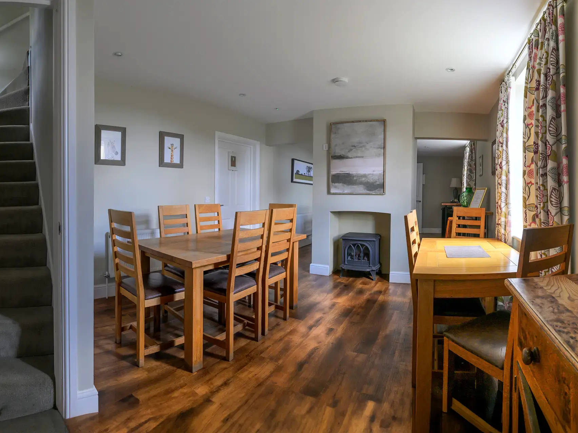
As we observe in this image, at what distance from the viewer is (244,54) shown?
2.86m

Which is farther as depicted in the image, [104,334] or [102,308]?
[102,308]

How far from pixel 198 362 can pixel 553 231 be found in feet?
6.60

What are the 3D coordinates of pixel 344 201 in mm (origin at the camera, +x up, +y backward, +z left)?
(203, -4624, -767)

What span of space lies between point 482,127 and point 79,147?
4629mm

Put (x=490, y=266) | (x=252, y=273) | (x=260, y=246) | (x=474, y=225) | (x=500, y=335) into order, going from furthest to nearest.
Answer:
(x=474, y=225), (x=252, y=273), (x=260, y=246), (x=490, y=266), (x=500, y=335)

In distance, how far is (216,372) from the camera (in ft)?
6.86

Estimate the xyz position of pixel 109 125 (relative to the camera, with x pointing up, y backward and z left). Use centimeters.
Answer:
(97, -359, 191)

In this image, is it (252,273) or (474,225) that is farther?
(474,225)

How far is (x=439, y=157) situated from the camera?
373 inches

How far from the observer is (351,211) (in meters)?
4.77

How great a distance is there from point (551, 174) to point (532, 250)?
2.65ft

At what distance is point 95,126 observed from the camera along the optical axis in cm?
348

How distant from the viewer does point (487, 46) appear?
2611 mm

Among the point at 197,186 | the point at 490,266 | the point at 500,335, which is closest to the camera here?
the point at 500,335

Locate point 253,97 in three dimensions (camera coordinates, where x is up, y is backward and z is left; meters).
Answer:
(1.47, -4.13, 0.44)

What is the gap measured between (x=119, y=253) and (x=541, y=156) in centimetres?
272

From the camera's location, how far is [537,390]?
0.75m

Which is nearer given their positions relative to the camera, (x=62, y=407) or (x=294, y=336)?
(x=62, y=407)

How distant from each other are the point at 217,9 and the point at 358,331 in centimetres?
258

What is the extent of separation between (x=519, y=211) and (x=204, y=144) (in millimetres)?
3702

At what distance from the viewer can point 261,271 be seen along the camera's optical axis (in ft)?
8.31

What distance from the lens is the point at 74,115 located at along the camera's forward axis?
63.2 inches
